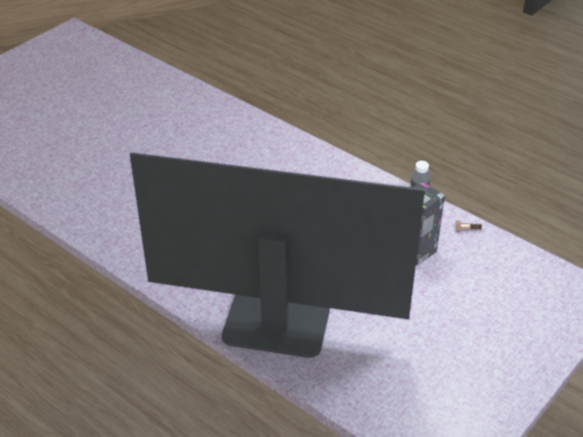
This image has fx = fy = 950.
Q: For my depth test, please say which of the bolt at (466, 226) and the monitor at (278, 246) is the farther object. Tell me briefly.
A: The bolt is the more distant one.
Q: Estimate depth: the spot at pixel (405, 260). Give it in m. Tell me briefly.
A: I'd say 1.90 m.
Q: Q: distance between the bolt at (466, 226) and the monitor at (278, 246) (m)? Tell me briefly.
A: Estimated: 0.61 m.
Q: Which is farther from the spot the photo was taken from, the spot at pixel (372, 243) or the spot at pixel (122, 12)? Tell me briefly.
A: The spot at pixel (122, 12) is the farther one.
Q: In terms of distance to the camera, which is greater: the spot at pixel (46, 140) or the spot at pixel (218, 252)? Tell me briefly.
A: The spot at pixel (46, 140) is further.
